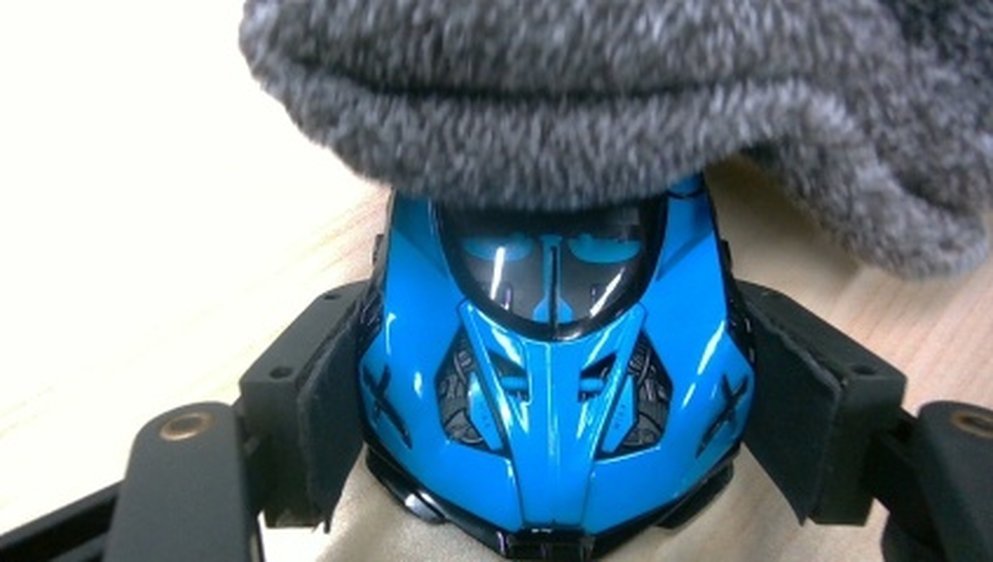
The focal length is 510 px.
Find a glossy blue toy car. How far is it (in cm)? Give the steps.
Location: (556, 375)
Edge pixels: (359, 385), (747, 360)
Size in the image = sqrt((747 - 359)^2 + (385 - 360)^2) = 389 px
Actual size: about 5.8 cm
Distance from the camera = focal length * actual size / size in the image = 510 * 5.8 / 389 = 7.6 cm
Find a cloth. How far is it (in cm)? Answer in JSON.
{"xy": [542, 104], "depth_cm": 7.4}
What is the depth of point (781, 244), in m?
0.123
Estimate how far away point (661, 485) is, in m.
0.072
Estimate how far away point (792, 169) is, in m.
0.087
